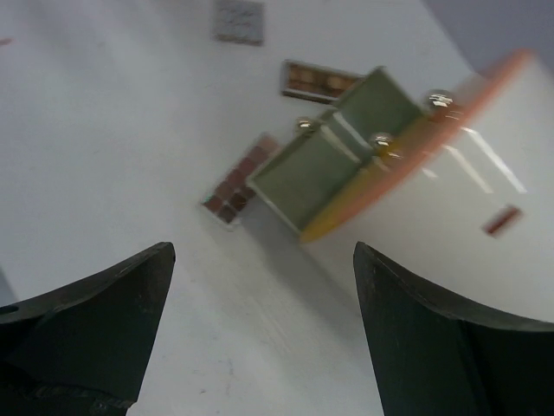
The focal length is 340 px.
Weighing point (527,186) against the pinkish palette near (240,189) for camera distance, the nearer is point (527,186).
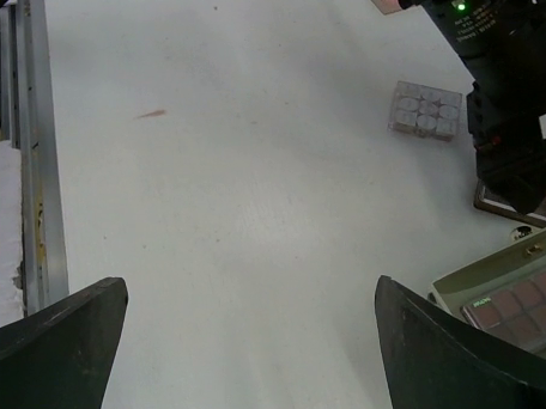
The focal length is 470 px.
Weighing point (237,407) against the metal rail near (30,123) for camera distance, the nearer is point (237,407).
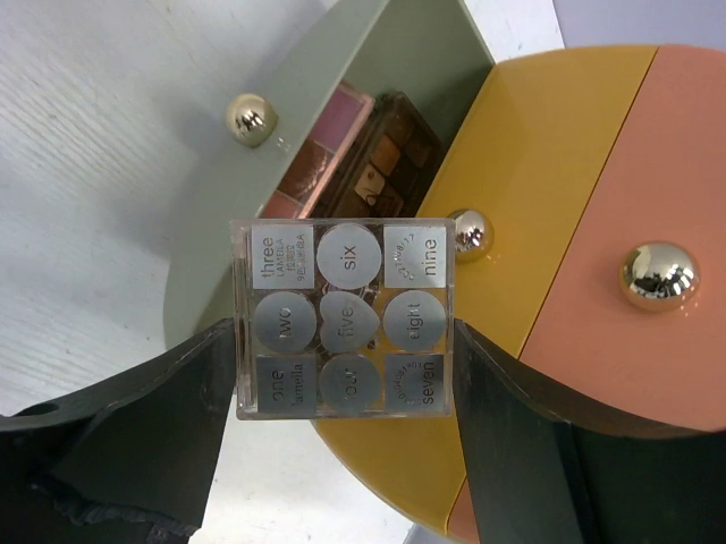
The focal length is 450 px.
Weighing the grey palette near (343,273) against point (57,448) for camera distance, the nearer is point (57,448).
